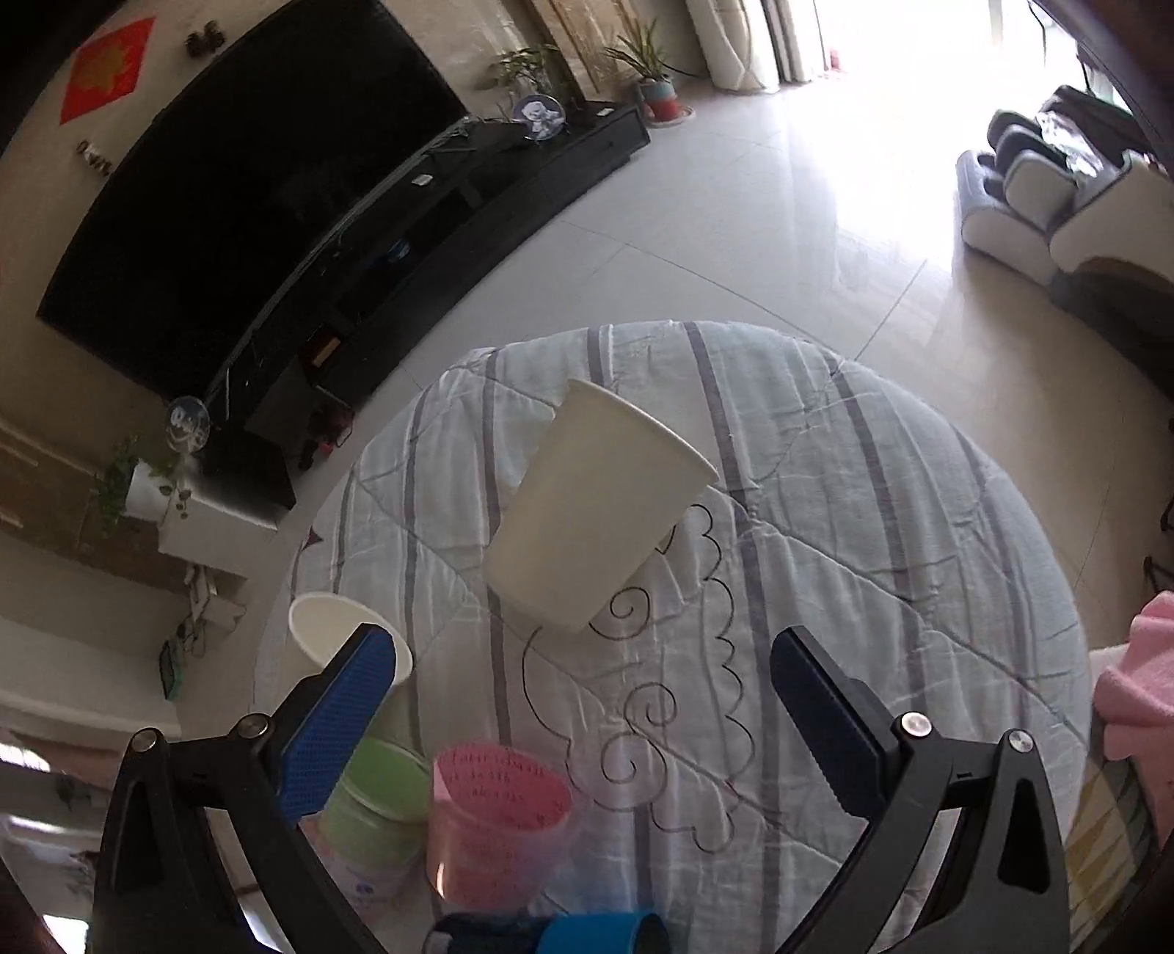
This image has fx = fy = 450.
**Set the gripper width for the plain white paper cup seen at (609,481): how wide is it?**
5.9 centimeters

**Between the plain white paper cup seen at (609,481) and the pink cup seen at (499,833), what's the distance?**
14.0 centimeters

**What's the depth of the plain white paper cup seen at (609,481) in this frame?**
16.3 centimeters

